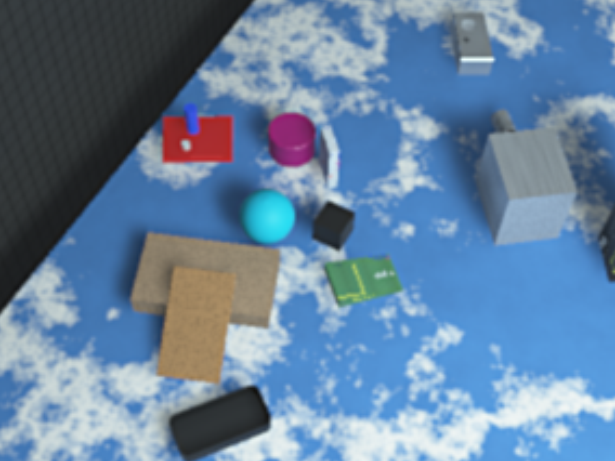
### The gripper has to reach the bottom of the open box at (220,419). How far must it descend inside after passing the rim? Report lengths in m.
0.015

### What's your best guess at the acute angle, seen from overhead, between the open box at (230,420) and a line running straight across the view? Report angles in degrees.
24

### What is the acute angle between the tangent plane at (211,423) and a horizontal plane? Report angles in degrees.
1

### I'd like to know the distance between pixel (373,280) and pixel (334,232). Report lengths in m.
0.063

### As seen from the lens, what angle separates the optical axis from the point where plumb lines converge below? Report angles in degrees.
34

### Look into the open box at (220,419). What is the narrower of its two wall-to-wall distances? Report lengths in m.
0.041

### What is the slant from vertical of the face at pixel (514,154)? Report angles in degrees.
90

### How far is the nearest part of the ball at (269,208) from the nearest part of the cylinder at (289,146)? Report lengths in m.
0.058

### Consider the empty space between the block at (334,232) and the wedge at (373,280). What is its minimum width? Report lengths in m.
0.016

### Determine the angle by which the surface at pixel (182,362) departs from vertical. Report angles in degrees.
70

